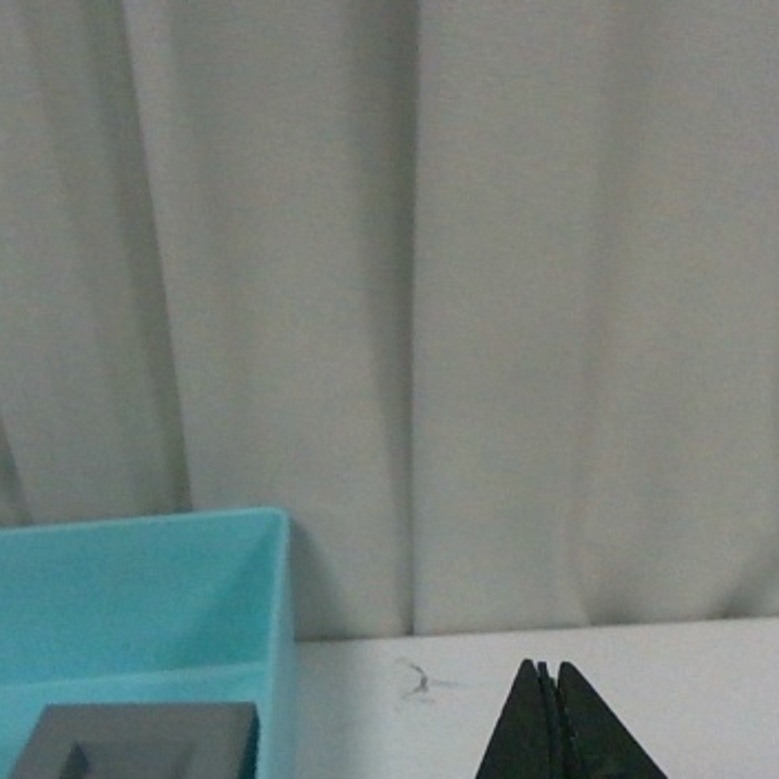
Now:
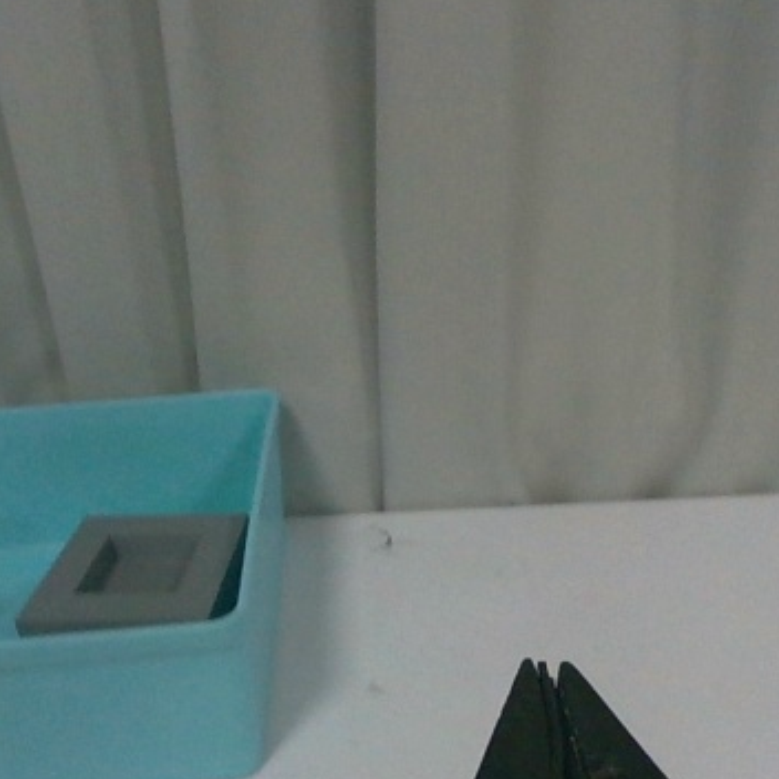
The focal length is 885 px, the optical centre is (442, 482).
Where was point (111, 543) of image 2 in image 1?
[79, 751]
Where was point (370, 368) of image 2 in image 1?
[402, 479]
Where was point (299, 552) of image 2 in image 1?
[314, 698]
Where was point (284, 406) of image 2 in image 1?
[295, 523]
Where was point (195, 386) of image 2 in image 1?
[184, 499]
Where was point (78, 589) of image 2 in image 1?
out of view
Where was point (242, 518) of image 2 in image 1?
[248, 711]
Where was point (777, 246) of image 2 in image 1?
out of view
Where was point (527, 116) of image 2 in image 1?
[616, 182]
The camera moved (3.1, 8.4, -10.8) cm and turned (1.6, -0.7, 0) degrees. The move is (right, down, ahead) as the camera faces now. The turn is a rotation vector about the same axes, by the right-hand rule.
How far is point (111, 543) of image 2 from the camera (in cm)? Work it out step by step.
Same point in image 1: (79, 751)
Lens distortion: small
Without the rotation = (79, 751) rotated by (-1.6, 0.7, 0) degrees = (88, 777)
Disparity in y = 777 - 543 = 234 px
Pixels from centre = 777 - 482 = 295 px
Depth = (focal length × move down - pixels from centre × move ahead) / disparity = (885 × 8.4 - 295 × (-10.8)) / 234 = (7434 - (-3186)) / 234 = 10620 / 234 = 45.4 cm
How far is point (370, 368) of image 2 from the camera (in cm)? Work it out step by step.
Same point in image 1: (402, 479)
Lens distortion: small
Without the rotation = (402, 479) rotated by (-1.6, 0.7, 0) degrees = (413, 504)
Disparity in y = 504 - 368 = 136 px
Pixels from centre = 504 - 482 = 22 px
Depth = (focal length × move down - pixels from centre × move ahead) / disparity = (885 × 8.4 - 22 × (-10.8)) / 136 = (7434 - (-237.6)) / 136 = 7671.6 / 136 = 56.4 cm
